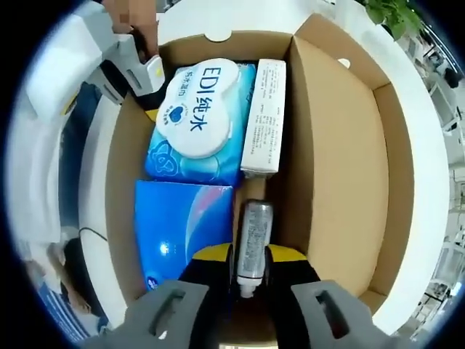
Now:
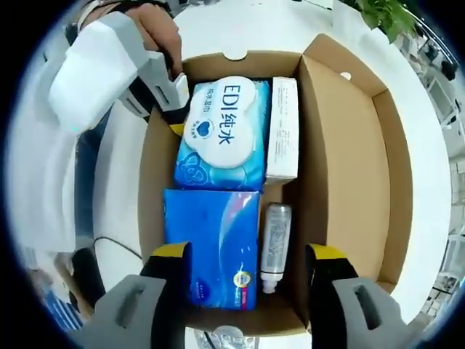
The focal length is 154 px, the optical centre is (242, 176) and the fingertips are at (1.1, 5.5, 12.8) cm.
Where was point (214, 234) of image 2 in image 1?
[180, 232]
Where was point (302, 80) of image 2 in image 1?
[292, 63]
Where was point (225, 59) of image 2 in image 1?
[207, 40]
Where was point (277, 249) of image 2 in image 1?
[256, 252]
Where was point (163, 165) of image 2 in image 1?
[137, 155]
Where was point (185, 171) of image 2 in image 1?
[156, 161]
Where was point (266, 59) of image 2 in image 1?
[252, 41]
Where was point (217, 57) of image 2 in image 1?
[199, 39]
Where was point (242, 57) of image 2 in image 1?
[226, 38]
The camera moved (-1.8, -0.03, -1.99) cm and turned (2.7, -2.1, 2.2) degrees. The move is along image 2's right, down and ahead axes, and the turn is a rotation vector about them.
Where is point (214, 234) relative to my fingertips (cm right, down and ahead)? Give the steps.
Match in image 1: (180, 232)
Lens distortion: too large to triangulate
Depth by eye ≈ 13.1 cm
Right of the camera ≈ -2.5 cm
Down from the camera ≈ 5.3 cm
Offset = (right, down, depth) - fingertips = (-2.5, 5.3, 13.1) - (1.1, 5.5, 12.8) = (-3.6, -0.2, 0.3) cm
Between the fingers? maybe
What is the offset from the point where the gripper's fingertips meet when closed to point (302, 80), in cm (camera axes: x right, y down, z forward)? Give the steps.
Match in image 1: (292, 63)
Lens distortion: too large to triangulate
Depth by eye ≈ 13.4 cm
Right of the camera ≈ 6.6 cm
Down from the camera ≈ -10.5 cm
Offset = (right, down, depth) - fingertips = (6.6, -10.5, 13.4) - (1.1, 5.5, 12.8) = (5.5, -16.0, 0.6) cm
Between the fingers? no
